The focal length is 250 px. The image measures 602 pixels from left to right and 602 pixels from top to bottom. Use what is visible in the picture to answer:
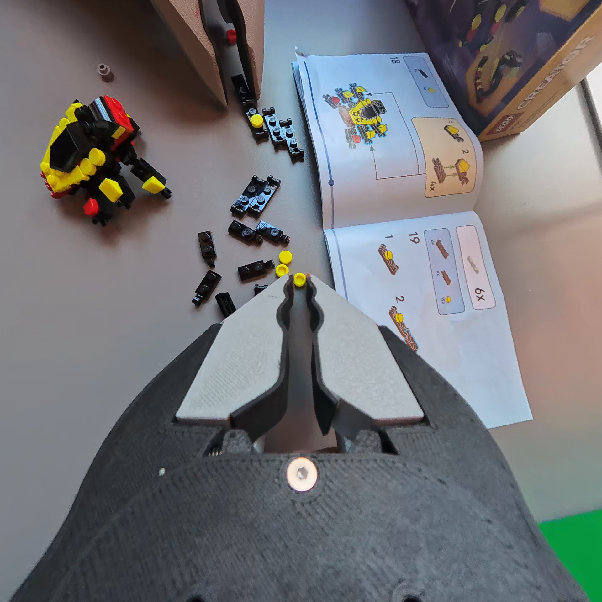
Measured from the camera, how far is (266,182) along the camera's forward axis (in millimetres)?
160

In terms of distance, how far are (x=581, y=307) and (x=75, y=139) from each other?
0.310m

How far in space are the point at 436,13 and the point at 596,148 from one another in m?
0.150

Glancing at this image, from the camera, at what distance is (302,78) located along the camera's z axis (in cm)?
16.3

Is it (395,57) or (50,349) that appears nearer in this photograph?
(50,349)

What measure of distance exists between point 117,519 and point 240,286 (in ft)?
0.387

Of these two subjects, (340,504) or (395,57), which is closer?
(340,504)

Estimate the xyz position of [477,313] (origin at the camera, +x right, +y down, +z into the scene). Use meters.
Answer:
(0.109, 0.007, 0.156)

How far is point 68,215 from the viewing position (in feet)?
0.499

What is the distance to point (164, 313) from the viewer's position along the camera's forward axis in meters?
0.147

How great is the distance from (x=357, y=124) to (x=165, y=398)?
0.582 ft

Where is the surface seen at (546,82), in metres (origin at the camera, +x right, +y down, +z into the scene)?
(0.136, -0.121, 0.140)

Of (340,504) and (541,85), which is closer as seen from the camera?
(340,504)

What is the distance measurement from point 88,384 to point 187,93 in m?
0.193

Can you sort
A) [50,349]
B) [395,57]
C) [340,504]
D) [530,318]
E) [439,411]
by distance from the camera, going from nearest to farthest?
[340,504], [439,411], [50,349], [530,318], [395,57]

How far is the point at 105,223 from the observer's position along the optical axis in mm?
143

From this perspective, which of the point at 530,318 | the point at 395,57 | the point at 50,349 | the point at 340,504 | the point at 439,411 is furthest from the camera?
the point at 395,57

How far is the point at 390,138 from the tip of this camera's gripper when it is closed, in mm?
102

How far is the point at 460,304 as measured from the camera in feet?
0.514

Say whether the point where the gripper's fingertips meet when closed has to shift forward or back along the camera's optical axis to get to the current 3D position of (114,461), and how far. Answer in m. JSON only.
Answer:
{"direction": "back", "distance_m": 0.098}

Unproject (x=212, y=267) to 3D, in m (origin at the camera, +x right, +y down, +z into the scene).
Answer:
(-0.054, -0.020, 0.153)

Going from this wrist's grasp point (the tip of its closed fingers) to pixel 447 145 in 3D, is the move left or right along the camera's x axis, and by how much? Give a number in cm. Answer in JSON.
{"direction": "right", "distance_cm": 9.1}

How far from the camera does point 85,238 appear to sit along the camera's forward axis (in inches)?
5.93

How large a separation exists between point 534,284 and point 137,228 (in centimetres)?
25.4

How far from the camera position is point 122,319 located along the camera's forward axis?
144 millimetres

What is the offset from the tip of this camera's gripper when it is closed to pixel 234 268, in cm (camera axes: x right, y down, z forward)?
(-4.0, -0.6, 0.1)

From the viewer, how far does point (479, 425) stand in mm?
63
